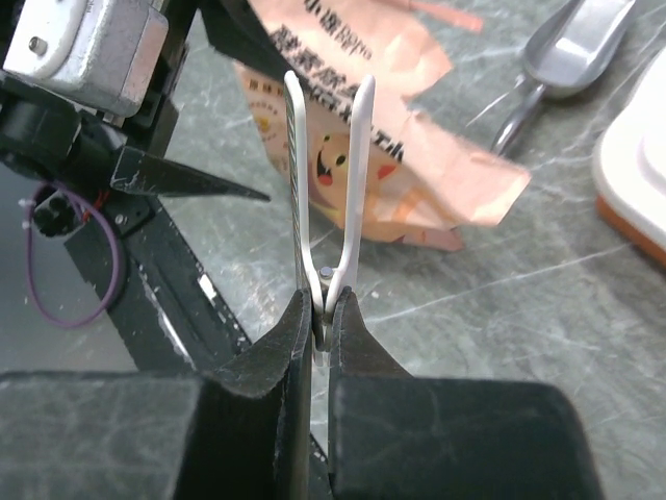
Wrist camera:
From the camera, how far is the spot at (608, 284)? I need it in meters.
The spot at (608, 284) sits about 0.389 m away.
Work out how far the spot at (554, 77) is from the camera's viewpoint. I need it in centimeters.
Roughly 45.1 cm from the viewpoint.
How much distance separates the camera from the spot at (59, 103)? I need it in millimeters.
The depth is 415 mm.
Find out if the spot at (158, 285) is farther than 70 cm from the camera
no
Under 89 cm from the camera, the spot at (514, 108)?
yes
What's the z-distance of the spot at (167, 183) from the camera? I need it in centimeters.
It's about 22.5 cm away.
